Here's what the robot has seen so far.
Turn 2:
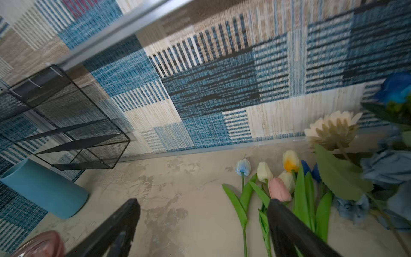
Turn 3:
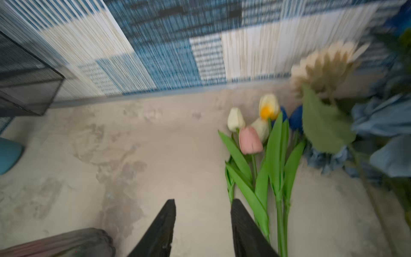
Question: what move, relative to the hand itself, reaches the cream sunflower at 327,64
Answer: 18.2 cm right, 6.9 cm up and 16.1 cm forward.

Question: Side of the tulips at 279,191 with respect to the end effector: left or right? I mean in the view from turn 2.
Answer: Right.

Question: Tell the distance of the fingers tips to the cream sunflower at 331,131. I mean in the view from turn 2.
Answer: Roughly 30.8 cm.

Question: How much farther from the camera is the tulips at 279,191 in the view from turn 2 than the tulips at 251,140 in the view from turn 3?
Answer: 4.3 cm.

